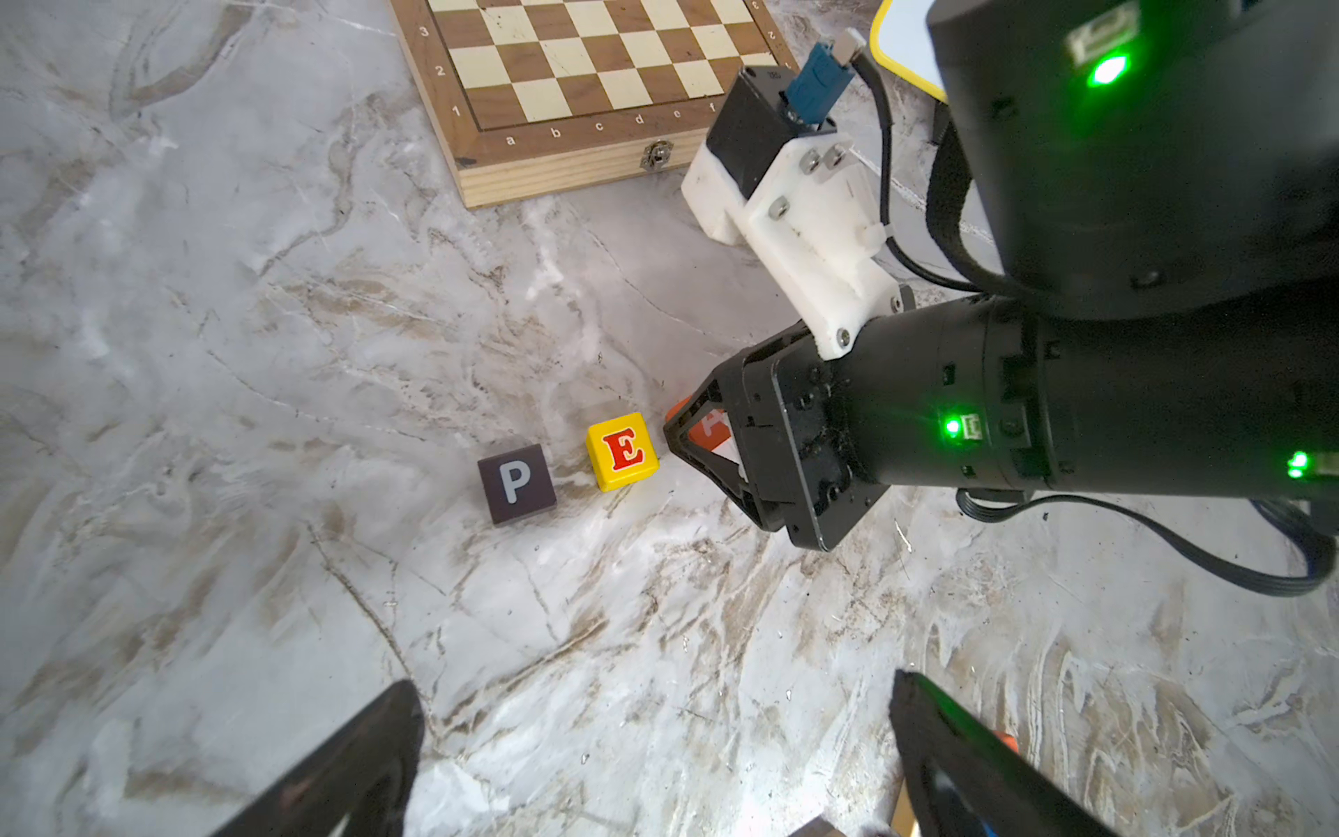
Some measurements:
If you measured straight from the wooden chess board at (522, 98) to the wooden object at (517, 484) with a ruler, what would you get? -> 19.8 cm
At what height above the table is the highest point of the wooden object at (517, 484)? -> 1.5 cm
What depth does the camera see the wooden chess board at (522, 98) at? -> 25.7 cm
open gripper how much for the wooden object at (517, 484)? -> 2.9 cm
